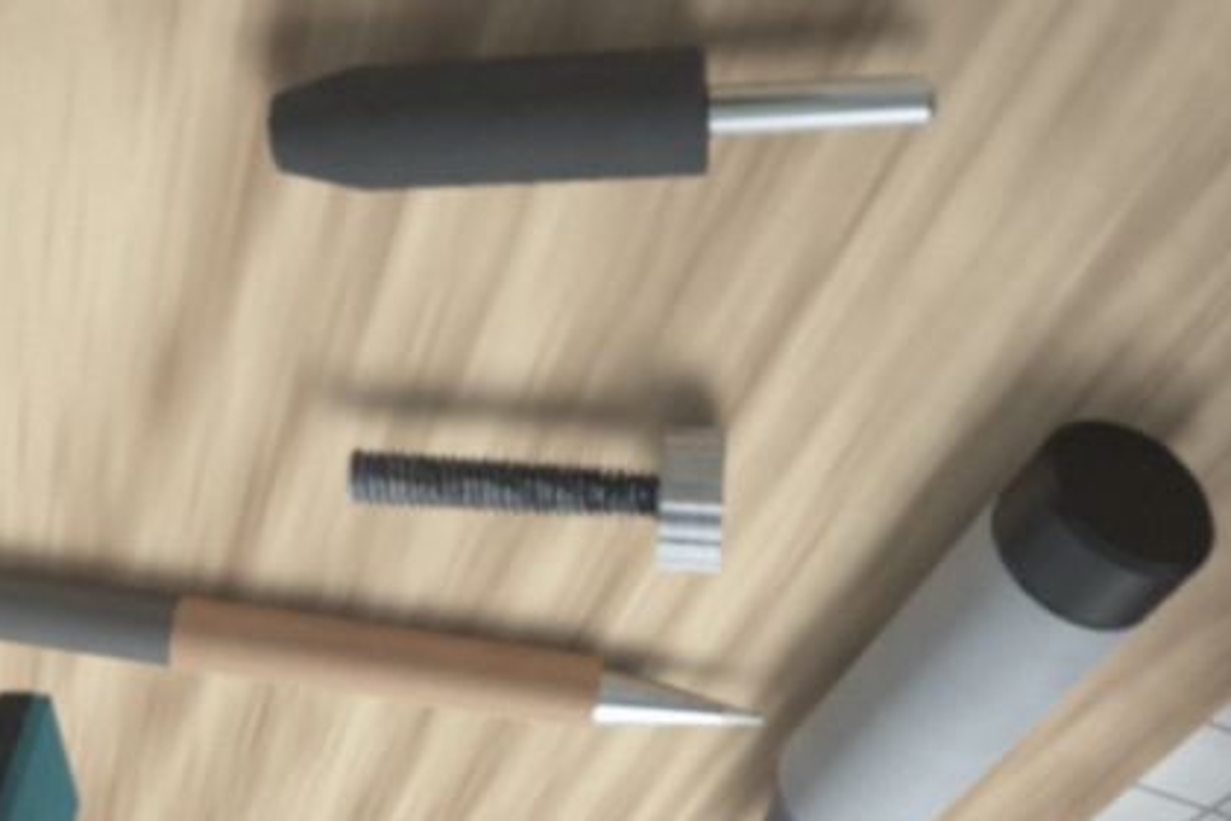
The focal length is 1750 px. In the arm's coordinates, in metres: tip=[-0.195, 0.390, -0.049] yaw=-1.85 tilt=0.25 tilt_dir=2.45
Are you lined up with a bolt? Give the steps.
Bolt: at (584, 491)
Spot straight below the gripper: (738, 311)
Error right in the image ≈ -0.014 m
Error up in the image ≈ -0.017 m
Image right, in the arm's axes = (cos(yaw), sin(yaw)) = (cos(-1.85), sin(-1.85)) = (-0.276, -0.961)
Image up, in the arm's axes = (-sin(yaw), cos(yaw)) = (0.961, -0.276)
Move = error right · image right + error up · image up = -0.014 · (-0.276, -0.961) + (-0.017) · (0.961, -0.276) = (-0.012, 0.018) m
Goal = tip + move = (-0.195, 0.390) + (-0.012, 0.018) = (-0.207, 0.408) m
Length of the move = √((-0.012)² + 0.018²) = 0.022 m
Lined up (within 0.02 m)? 0.022 ≥ 0.02, so no
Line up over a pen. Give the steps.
Pen: at (136, 626)
Spot straight below the gripper: (738, 311)
Error right in the image ≈ -0.067 m
Error up in the image ≈ -0.050 m
Image right, in the arm's axes = (cos(yaw), sin(yaw)) = (cos(-1.85), sin(-1.85)) = (-0.276, -0.961)
Image up, in the arm's axes = (-sin(yaw), cos(yaw)) = (0.961, -0.276)
Move = error right · image right + error up · image up = -0.067 · (-0.276, -0.961) + (-0.050) · (0.961, -0.276) = (-0.030, 0.078) m
Goal = tip + move = (-0.195, 0.390) + (-0.030, 0.078) = (-0.225, 0.468) m
Length of the move = √((-0.030)² + 0.078²) = 0.084 m
Lined up to begin with (within 0.02 m)? 0.084 ≥ 0.02, so no
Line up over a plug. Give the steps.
Plug: at (555, 118)
Spot straight below the gripper: (738, 311)
Error right in the image ≈ -0.016 m
Error up in the image ≈ 0.029 m
Image right, in the arm's axes = (cos(yaw), sin(yaw)) = (cos(-1.85), sin(-1.85)) = (-0.276, -0.961)
Image up, in the arm's axes = (-sin(yaw), cos(yaw)) = (0.961, -0.276)
Move = error right · image right + error up · image up = -0.016 · (-0.276, -0.961) + 0.029 · (0.961, -0.276) = (0.032, 0.007) m
Goal = tip + move = (-0.195, 0.390) + (0.032, 0.007) = (-0.163, 0.397) m
Length of the move = √(0.032² + 0.007²) = 0.033 m
Lined up to begin with (within 0.02 m)? 0.033 ≥ 0.02, so no
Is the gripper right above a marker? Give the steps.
Marker: at (980, 652)
Spot straight below the gripper: (738, 311)
Error right in the image ≈ 0.027 m
Error up in the image ≈ -0.029 m
Image right, in the arm's axes = (cos(yaw), sin(yaw)) = (cos(-1.85), sin(-1.85)) = (-0.276, -0.961)
Image up, in the arm's axes = (-sin(yaw), cos(yaw)) = (0.961, -0.276)
Move = error right · image right + error up · image up = 0.027 · (-0.276, -0.961) + (-0.029) · (0.961, -0.276) = (-0.035, -0.018) m
Goal = tip + move = (-0.195, 0.390) + (-0.035, -0.018) = (-0.230, 0.372) m
Length of the move = √((-0.035)² + (-0.018)²) = 0.039 m
Lined up (within 0.02 m)? 0.039 ≥ 0.02, so no
